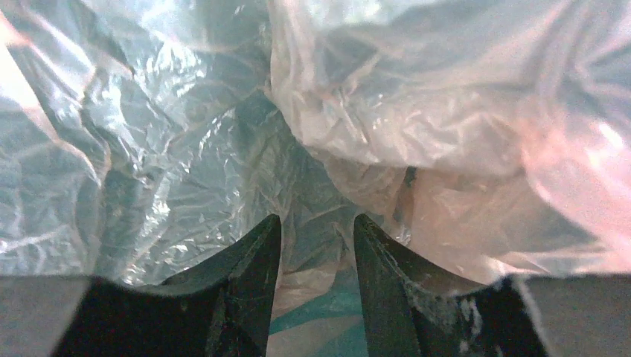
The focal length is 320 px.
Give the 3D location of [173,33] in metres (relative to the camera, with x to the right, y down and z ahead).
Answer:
(-0.058, -0.060, 0.128)

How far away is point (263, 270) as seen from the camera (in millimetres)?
103

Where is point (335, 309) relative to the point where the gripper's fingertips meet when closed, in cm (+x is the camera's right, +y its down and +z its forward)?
(1.0, 5.1, 2.4)

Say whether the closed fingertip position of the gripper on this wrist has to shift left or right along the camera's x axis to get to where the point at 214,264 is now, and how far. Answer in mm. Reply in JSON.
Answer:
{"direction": "left", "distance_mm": 28}

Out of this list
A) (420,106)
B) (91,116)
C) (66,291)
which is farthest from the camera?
(91,116)

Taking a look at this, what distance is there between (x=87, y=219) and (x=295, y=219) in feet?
0.30

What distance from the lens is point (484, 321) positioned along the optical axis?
0.125 feet

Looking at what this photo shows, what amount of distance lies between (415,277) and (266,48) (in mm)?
110

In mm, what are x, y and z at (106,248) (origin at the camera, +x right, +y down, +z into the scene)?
(-96, 30, 144)

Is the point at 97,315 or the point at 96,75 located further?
the point at 96,75

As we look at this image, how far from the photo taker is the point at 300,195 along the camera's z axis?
15.7cm

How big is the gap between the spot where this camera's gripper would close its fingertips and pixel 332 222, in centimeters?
1.5

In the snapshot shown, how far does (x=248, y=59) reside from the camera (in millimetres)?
136

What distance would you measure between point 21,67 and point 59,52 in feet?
0.05

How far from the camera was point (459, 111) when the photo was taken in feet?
0.36

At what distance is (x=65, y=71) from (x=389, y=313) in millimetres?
150

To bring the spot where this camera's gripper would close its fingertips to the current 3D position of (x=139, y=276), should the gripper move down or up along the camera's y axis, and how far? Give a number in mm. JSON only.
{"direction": "down", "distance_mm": 24}

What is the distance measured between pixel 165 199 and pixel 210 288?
94 mm

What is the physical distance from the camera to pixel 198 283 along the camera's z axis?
0.232ft

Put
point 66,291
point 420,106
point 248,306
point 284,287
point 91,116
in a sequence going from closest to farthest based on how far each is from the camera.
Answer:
point 66,291 → point 248,306 → point 420,106 → point 91,116 → point 284,287

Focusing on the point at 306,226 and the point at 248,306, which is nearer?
the point at 248,306

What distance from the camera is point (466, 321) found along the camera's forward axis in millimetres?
43

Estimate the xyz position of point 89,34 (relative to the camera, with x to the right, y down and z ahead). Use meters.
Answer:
(-0.091, -0.058, 0.126)

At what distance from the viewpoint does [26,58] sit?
12.6 centimetres

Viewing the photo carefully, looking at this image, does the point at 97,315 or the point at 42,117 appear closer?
the point at 97,315

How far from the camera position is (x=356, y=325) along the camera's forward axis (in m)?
0.18

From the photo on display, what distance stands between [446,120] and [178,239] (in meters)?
0.12
